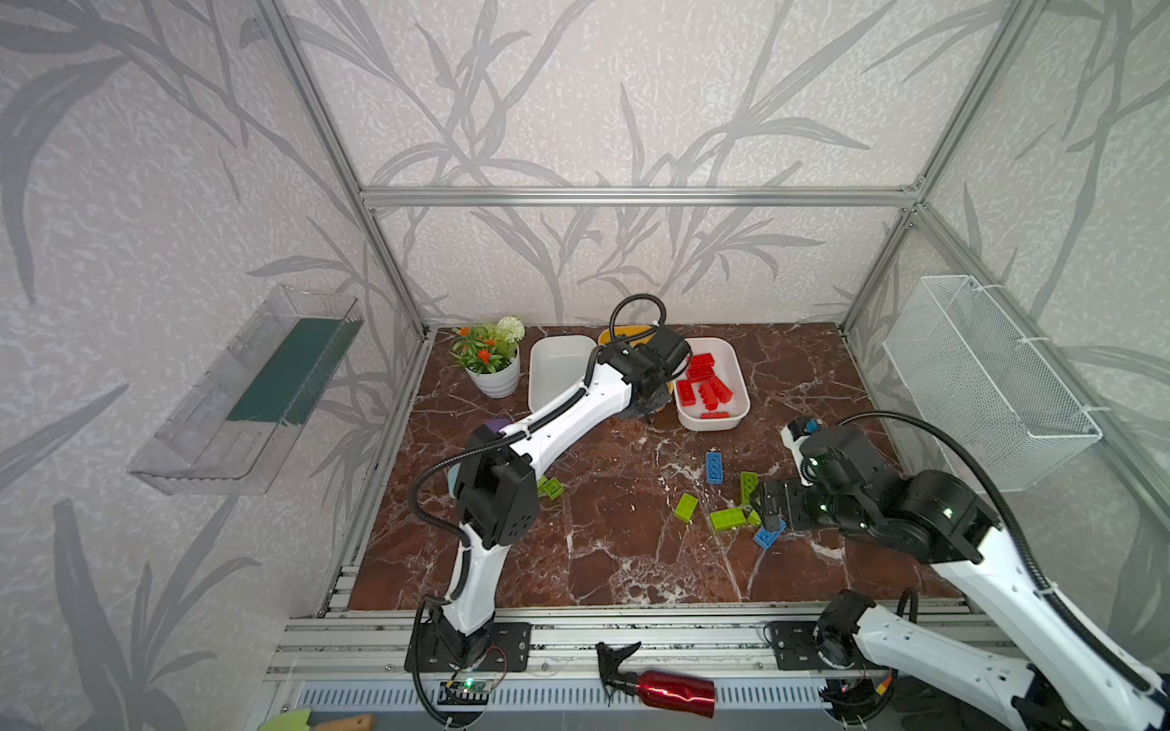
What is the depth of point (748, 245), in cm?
108.6
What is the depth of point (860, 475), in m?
0.479
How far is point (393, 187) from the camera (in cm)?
95.4
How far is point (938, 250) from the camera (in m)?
0.892
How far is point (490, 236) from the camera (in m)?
1.058
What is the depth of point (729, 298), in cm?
121.2
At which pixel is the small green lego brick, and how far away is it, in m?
(685, 509), 0.895 m
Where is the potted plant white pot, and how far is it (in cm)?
(490, 353), 97.6 cm
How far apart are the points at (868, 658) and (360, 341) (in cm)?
110.5
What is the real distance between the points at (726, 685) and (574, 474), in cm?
45.2
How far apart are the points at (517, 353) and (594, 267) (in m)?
0.296
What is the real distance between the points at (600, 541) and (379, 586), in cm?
40.9
